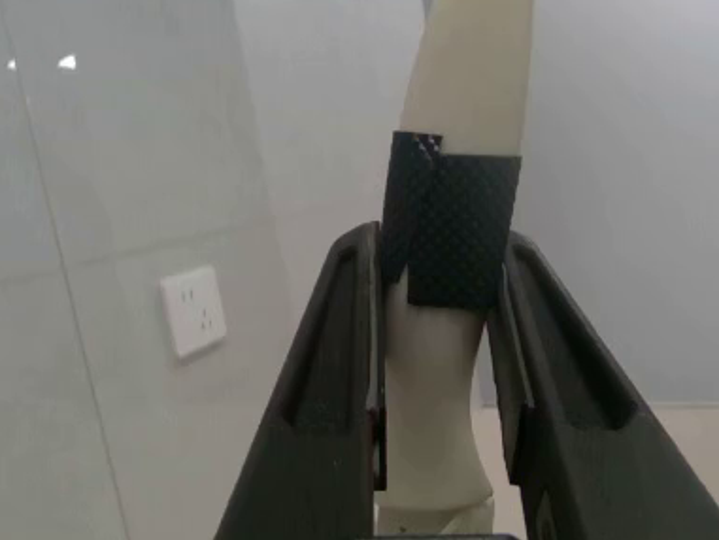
nearest to cam (the point at (623, 184)|the point at (10, 189)) - The point at (10, 189).
the point at (242, 157) camera range - 73.6 cm.
the point at (623, 263) distance from viewpoint - 188.9 cm.
